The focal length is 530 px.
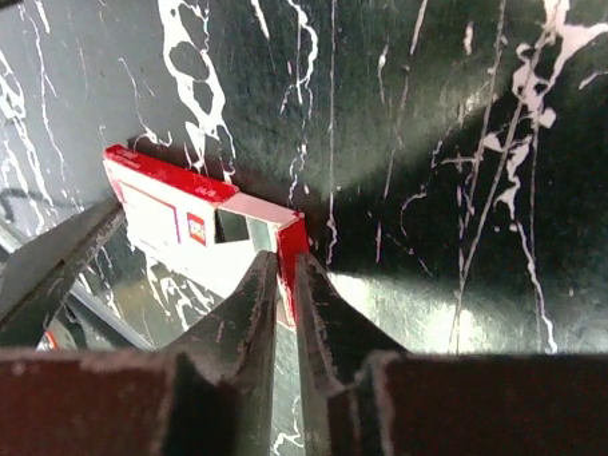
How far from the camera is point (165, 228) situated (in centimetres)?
18.3

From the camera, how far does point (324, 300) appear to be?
0.106 metres

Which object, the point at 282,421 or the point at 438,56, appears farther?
the point at 282,421

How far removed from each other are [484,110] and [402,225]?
0.119 feet

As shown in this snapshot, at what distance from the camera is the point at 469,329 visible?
125mm

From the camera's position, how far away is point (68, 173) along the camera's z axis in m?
0.256

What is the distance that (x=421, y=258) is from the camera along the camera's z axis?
12.4 centimetres

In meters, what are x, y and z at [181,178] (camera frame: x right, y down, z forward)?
(-0.041, -0.016, 0.172)

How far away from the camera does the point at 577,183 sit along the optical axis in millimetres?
90

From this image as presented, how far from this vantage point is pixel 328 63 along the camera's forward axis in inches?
4.47

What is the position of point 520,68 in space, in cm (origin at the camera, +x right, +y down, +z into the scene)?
(3.6, -2.7, 8.7)

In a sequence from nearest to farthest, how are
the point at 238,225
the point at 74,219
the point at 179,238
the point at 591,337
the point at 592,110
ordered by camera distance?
the point at 592,110, the point at 591,337, the point at 238,225, the point at 179,238, the point at 74,219

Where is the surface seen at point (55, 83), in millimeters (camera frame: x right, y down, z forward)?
(-106, -61, 217)

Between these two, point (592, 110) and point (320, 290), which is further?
point (320, 290)

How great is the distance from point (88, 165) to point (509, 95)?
0.643 feet

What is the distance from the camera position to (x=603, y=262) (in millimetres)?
94

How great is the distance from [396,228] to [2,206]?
0.366m

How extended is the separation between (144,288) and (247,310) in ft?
0.558

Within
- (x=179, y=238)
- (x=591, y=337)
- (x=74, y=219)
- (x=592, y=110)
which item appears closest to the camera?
(x=592, y=110)

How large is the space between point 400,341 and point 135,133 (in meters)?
0.140

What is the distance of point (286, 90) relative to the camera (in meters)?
0.126

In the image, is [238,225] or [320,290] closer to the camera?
[320,290]

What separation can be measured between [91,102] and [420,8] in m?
0.151
